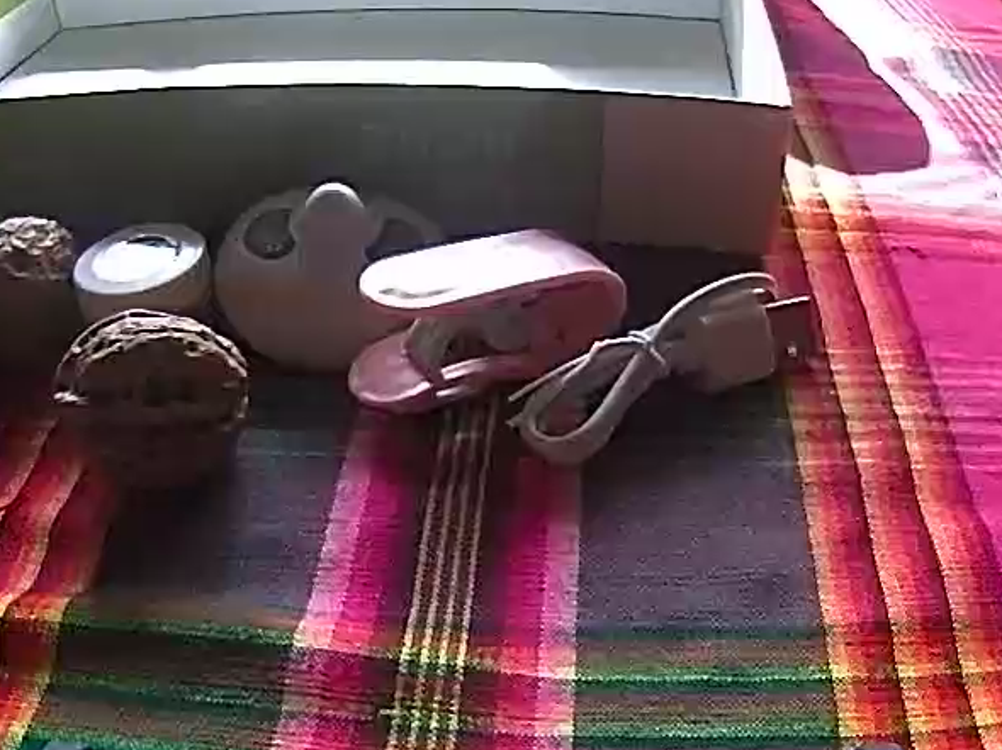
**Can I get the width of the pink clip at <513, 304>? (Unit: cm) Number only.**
2.6

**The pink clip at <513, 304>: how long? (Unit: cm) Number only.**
4.5

